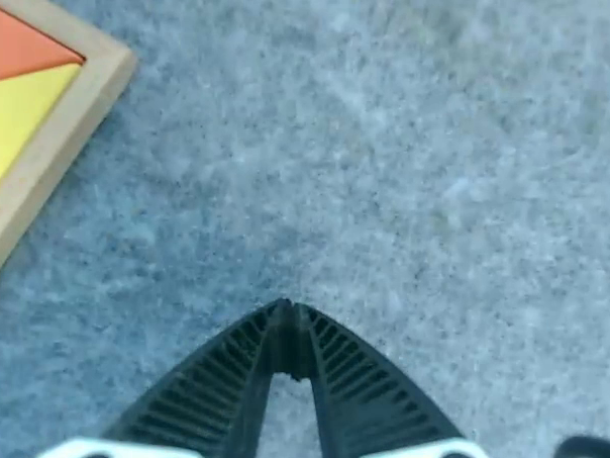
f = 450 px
Q: Let me know whether pixel (83, 348) is farther from the camera than 25 cm. True or false?
A: false
Q: Using depth, how far is pixel (14, 127) from pixel (549, 257)? Tell me briefly.
A: About 16.1 cm apart.
Q: Estimate depth: pixel (549, 257). Tell me briefly.
A: It's 13.4 cm away.
Q: distance camera pixel (183, 24)
Tell me briefly.
A: Maybe 14.6 cm.
Q: If I'm looking through this camera, how far away is pixel (14, 127)? Tell me briefly.
A: Estimated at 13.4 cm.
